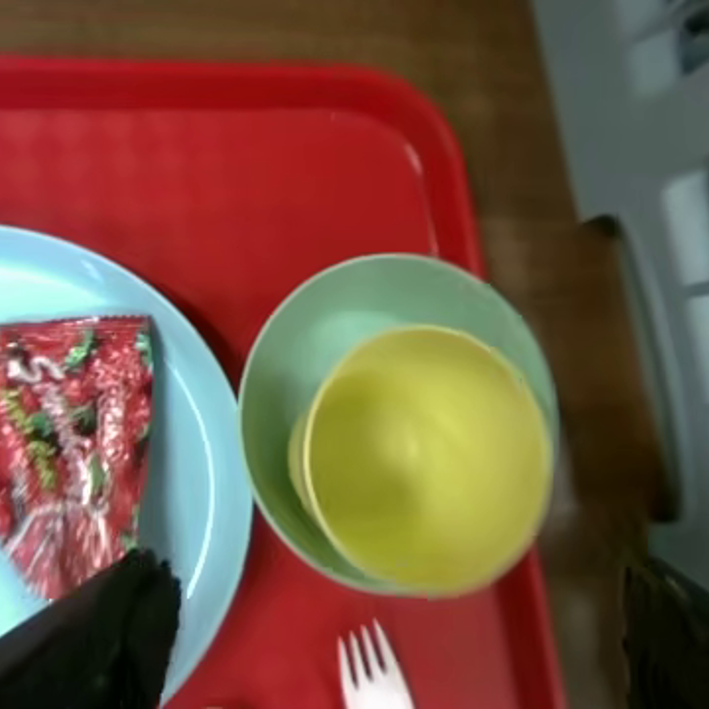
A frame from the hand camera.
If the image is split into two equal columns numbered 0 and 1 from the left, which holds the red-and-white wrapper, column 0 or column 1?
column 0
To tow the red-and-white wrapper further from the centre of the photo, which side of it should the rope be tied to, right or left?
left
